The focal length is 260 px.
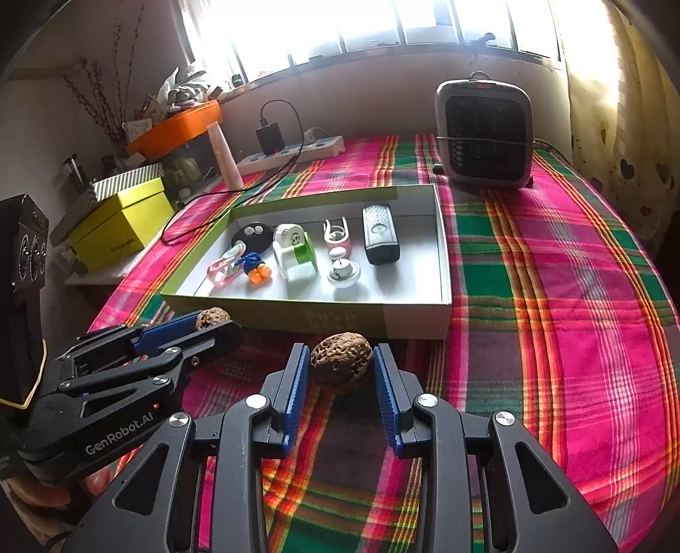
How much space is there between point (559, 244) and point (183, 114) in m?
0.71

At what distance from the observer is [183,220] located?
0.43 meters

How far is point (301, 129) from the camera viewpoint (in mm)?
583

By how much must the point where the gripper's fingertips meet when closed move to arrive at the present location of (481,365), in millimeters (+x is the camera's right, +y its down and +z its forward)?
(85, 11, 5)

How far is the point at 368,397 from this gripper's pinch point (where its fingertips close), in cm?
3.4

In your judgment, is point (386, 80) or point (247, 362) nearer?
point (247, 362)

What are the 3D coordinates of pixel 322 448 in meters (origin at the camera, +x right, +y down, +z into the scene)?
(-0.009, 0.090, 0.124)

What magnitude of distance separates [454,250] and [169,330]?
224 mm

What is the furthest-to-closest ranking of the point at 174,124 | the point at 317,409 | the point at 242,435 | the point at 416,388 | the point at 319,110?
the point at 319,110, the point at 174,124, the point at 317,409, the point at 416,388, the point at 242,435

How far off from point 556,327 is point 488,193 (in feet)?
0.61

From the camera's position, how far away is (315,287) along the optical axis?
0.697ft

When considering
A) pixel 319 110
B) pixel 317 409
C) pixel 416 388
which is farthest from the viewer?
pixel 319 110

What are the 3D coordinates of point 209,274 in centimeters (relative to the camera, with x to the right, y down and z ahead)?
(-12.5, -1.1, 23.4)

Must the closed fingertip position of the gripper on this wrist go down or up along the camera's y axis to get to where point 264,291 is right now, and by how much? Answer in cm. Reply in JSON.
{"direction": "up", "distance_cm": 3.1}

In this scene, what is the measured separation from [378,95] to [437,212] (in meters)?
0.47

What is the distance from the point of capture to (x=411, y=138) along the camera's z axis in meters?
0.47

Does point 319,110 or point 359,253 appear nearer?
point 359,253

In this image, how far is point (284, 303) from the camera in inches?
6.23

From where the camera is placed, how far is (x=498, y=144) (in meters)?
0.22

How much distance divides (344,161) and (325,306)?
1.166 feet

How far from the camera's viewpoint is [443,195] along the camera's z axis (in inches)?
10.84

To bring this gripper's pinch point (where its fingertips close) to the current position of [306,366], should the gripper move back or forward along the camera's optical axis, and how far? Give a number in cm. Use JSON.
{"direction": "back", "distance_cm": 2.0}

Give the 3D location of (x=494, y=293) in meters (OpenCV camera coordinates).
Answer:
(0.114, 0.006, 0.166)

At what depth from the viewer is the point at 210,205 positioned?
1.447 ft

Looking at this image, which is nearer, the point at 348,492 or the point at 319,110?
the point at 348,492

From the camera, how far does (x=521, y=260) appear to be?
7.05 inches

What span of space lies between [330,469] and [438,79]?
67.5cm
